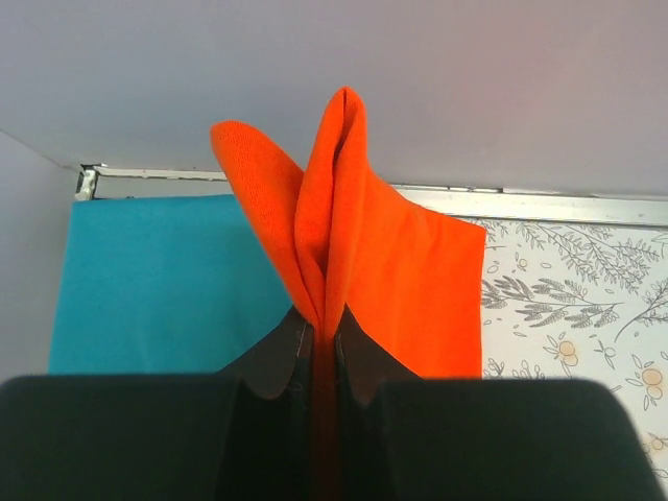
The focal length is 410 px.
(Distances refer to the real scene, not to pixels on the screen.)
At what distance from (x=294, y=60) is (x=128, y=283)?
0.210 metres

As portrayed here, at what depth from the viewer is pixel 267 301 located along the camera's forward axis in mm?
301

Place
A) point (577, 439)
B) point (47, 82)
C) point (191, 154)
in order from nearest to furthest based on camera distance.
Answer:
1. point (577, 439)
2. point (47, 82)
3. point (191, 154)

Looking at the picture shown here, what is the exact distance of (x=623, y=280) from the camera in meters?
0.297

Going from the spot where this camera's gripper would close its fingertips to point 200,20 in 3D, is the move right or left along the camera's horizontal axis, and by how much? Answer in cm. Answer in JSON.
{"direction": "left", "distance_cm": 5.6}

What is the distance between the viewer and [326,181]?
13.3 cm

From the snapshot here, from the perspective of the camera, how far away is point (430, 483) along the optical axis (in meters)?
0.031

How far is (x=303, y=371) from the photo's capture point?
86 millimetres

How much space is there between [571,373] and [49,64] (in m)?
0.384

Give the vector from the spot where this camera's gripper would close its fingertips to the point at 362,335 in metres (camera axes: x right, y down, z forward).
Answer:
(0.011, 0.002, -0.047)

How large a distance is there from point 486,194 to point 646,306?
13.8 centimetres

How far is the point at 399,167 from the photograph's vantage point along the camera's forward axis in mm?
317

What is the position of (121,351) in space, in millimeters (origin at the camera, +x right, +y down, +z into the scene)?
(-152, 72, 302)

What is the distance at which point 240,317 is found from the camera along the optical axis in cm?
30.0

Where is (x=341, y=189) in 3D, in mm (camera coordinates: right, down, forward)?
(5, -21, 133)

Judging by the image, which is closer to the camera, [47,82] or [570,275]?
[47,82]

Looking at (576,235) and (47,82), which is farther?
(576,235)

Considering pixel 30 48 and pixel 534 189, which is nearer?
pixel 30 48

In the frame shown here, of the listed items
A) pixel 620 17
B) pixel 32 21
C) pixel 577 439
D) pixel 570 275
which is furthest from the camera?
pixel 570 275

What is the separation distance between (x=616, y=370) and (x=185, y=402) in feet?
1.106

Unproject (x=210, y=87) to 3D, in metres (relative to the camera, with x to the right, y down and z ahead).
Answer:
(-0.068, -0.098, 0.239)

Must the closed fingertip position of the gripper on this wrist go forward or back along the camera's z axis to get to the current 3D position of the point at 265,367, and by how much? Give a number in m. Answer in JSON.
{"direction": "back", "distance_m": 0.068}

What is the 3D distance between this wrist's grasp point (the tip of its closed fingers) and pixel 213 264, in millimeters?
184

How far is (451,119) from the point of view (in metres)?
0.248

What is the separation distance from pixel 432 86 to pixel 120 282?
0.261m

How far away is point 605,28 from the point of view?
0.173m

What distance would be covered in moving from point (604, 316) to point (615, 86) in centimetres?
16.6
